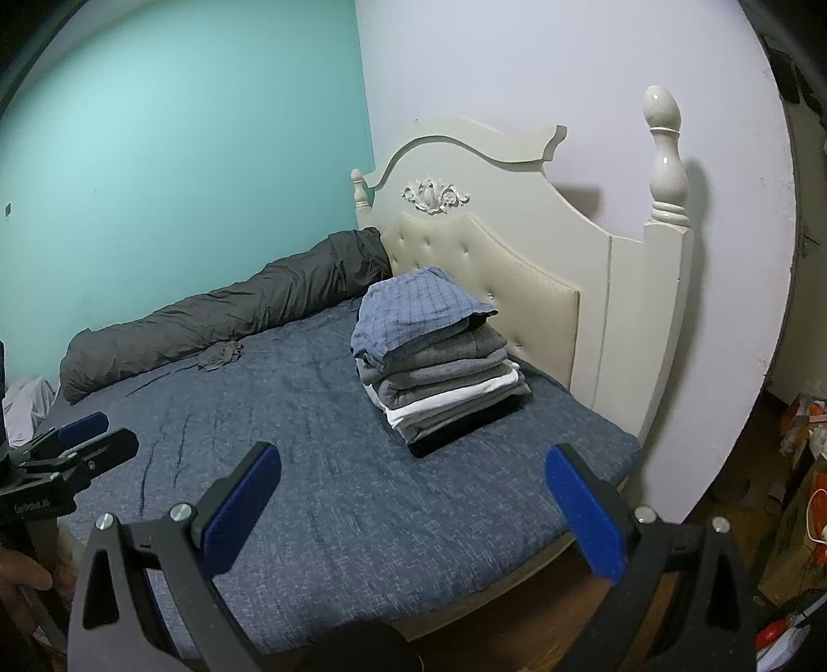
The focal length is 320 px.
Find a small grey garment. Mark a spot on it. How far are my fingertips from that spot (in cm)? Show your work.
Where the fingertips would meet: at (416, 442), depth ≈ 12.9 cm
Small grey garment: at (475, 344), depth ≈ 53.0 cm
Ahead = object depth − fingertip depth = 53.0 − 12.9 = 40.1 cm
Right of the fingertips ≈ 10.1 cm
Down from the fingertips ≈ -5.4 cm
Total distance = √(ahead² + right² + down²) = √(40.1² + 10.1² + (-5.4)²) = 41.7 cm
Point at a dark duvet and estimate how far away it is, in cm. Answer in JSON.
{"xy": [366, 528], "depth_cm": 41.8}
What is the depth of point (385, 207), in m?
1.162
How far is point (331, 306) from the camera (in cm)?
127.9
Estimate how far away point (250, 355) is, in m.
1.027
